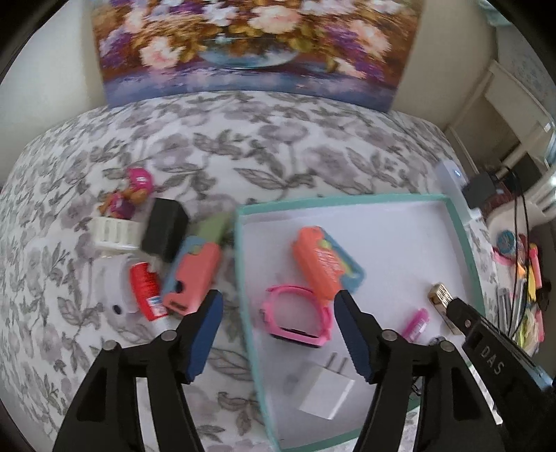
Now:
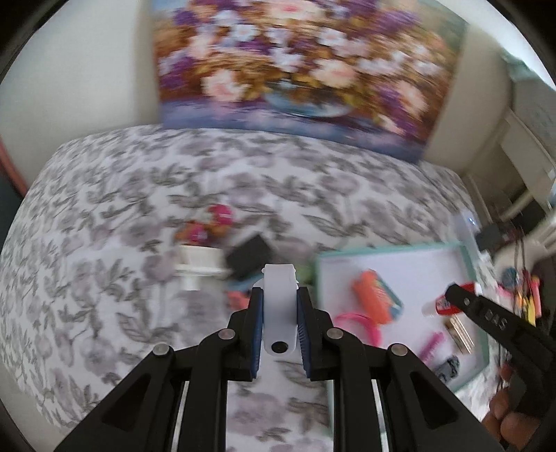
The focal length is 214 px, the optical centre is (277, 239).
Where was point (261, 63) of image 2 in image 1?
[193, 23]
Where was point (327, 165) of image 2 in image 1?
[270, 115]
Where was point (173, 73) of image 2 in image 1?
[112, 52]
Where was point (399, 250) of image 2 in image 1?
[358, 201]
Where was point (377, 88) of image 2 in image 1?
[327, 29]
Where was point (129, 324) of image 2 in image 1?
[66, 308]
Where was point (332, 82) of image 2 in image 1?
[272, 28]
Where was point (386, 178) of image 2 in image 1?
[345, 125]
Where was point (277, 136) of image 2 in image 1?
[218, 94]
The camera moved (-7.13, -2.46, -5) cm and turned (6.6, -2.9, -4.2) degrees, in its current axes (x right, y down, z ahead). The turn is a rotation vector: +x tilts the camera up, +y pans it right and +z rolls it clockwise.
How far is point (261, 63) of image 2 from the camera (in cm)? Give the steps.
Same point in image 1: (193, 23)
Lens distortion: too large to triangulate
Estimated depth ≈ 28.4 cm
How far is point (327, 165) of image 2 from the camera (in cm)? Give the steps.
Same point in image 1: (270, 115)
Lens distortion: too large to triangulate
Estimated depth ≈ 35.8 cm
